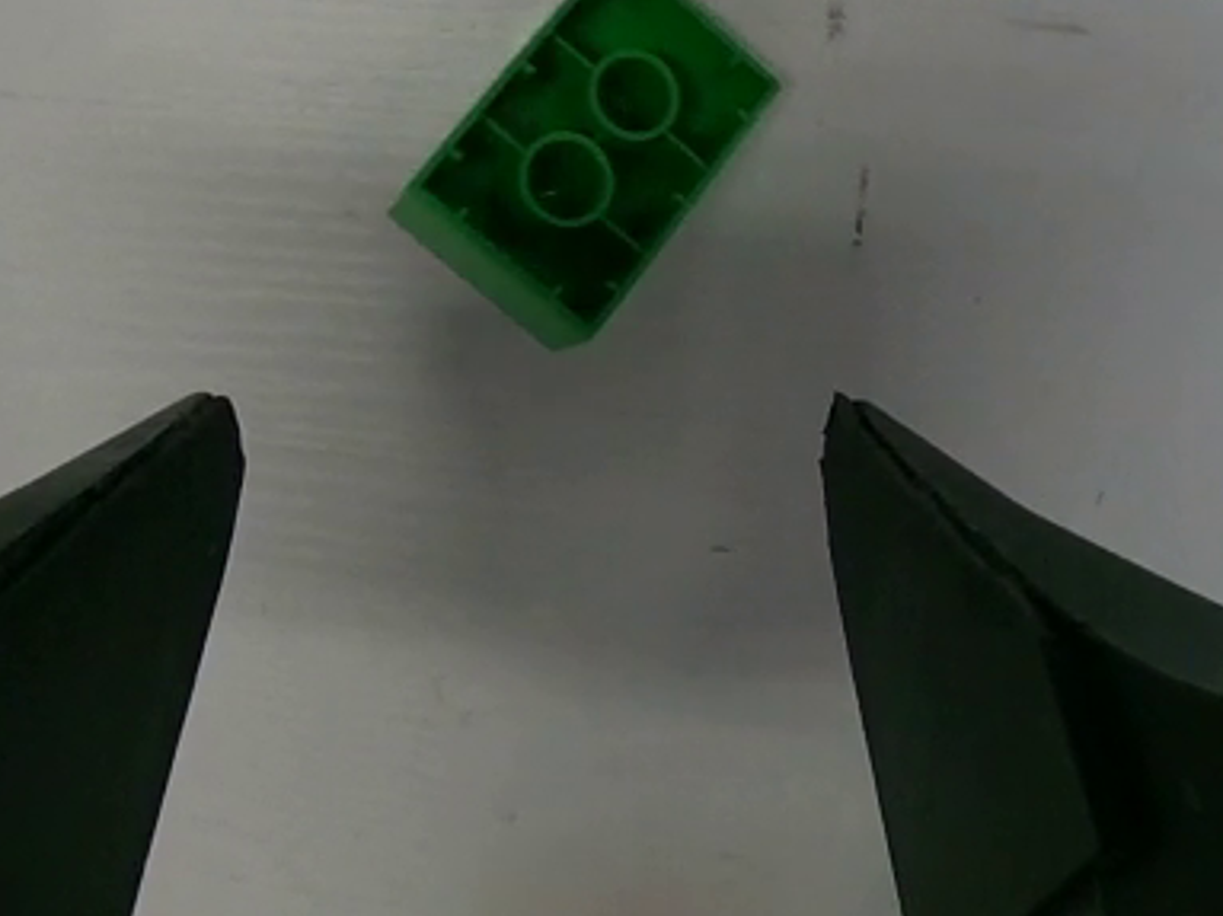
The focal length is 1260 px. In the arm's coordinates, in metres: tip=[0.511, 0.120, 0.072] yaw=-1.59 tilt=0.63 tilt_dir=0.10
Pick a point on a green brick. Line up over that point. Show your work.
Green brick: at (605, 129)
Going straight down, the gripper lands at: (553, 360)
Error right in the image ≈ 0.006 m
Error up in the image ≈ 0.032 m
Image right, in the arm's axes = (cos(yaw), sin(yaw)) = (cos(-1.59), sin(-1.59)) = (-0.019, -1.000)
Image up, in the arm's axes = (-sin(yaw), cos(yaw)) = (1.000, -0.019)
Move = error right * image right + error up * image up = 0.006 * (-0.019, -1.000) + 0.032 * (1.000, -0.019) = (0.032, -0.007) m
New position = tip + move = (0.511, 0.120) + (0.032, -0.007) = (0.543, 0.113) m
Length of the move = sqrt(0.032^2 + (-0.007)^2) = 0.033 m
Already lined up (within 0.02 m)? 0.033 >= 0.02, so no
